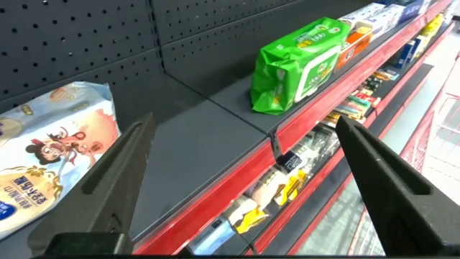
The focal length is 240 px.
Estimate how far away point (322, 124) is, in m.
0.935
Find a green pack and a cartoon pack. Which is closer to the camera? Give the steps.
Green pack: at (298, 65), depth ≈ 33.6 cm
Cartoon pack: at (50, 159), depth ≈ 25.6 cm
Compare the depths: 25.6 < 33.6
Closer: cartoon pack
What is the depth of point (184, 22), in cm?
52.3
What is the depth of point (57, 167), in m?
0.265
